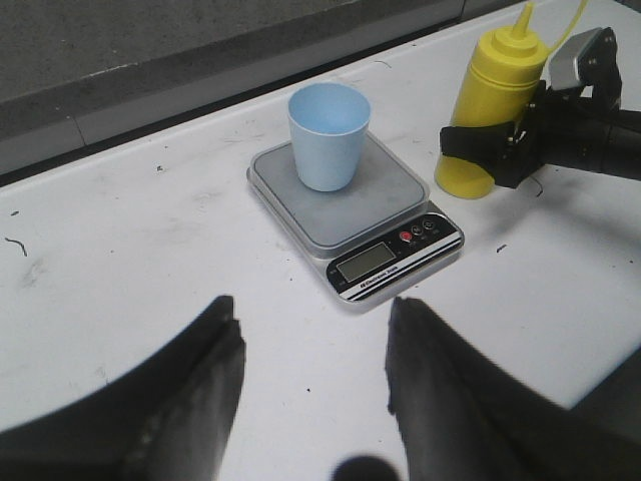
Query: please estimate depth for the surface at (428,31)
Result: 76.3 centimetres.
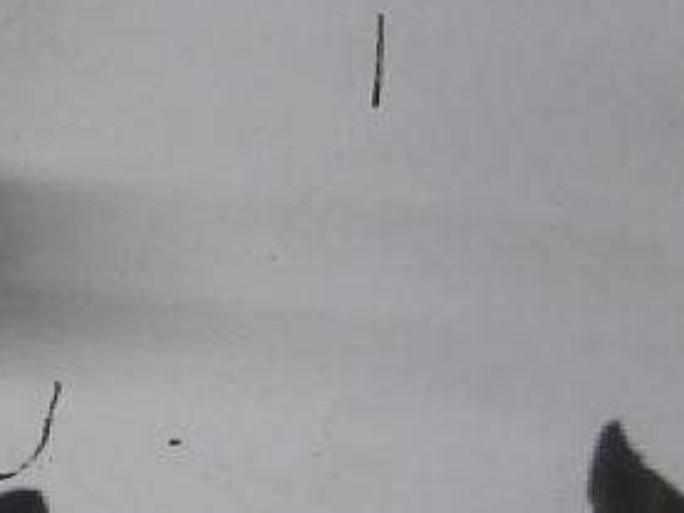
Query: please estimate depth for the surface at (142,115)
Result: 38.0 centimetres.
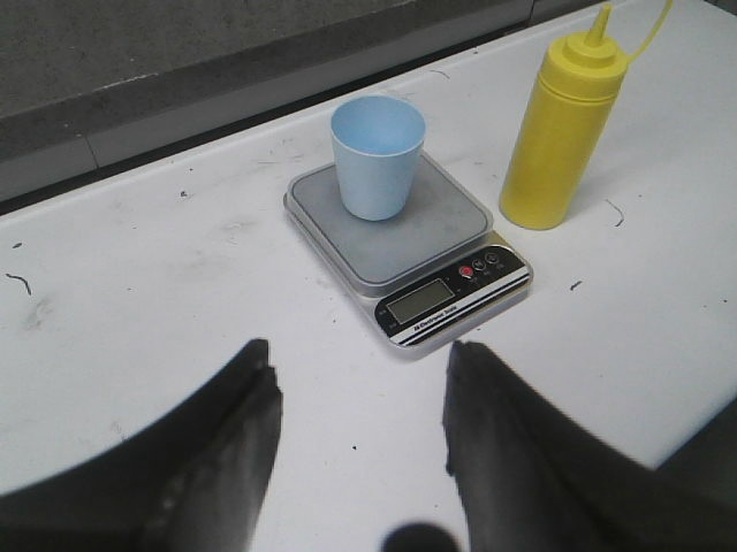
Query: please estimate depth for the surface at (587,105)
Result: 42.6 centimetres.
